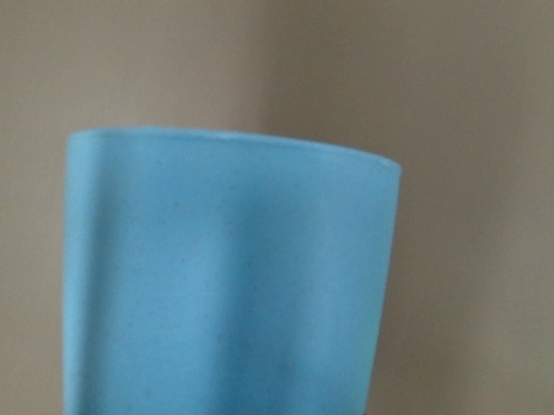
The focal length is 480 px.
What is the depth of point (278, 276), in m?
0.131
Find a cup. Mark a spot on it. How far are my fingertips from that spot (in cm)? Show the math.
Where the fingertips would meet: at (225, 397), depth ~ 16.4 cm
Cup: at (225, 254), depth ~ 12.7 cm
Forward = object depth - fingertip depth = 12.7 - 16.4 = -3.7 cm
Right of the fingertips ~ 0.2 cm
Down from the fingertips ~ -5.2 cm
Total distance = sqrt(forward**2 + right**2 + down**2) = sqrt((-3.7)**2 + 0.2**2 + (-5.2)**2) = 6.4 cm
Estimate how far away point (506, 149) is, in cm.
51.3
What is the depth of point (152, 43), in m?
0.459
